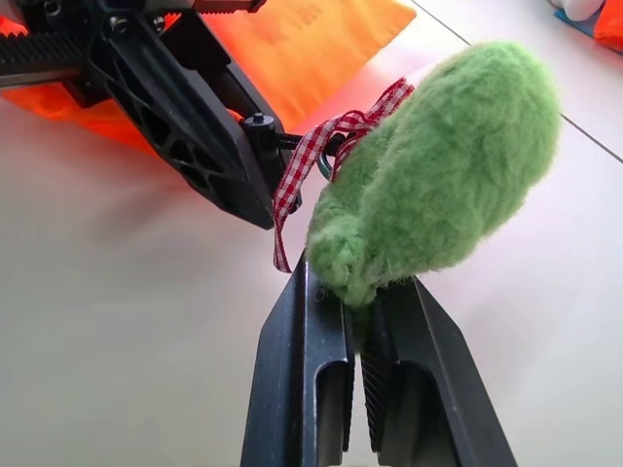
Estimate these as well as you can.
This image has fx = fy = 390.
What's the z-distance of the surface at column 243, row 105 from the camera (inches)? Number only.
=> 5.5
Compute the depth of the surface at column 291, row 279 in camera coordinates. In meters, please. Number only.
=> 0.077
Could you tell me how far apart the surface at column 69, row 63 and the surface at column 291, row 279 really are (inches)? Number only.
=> 4.0
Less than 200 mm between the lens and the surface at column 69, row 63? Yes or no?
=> Yes.
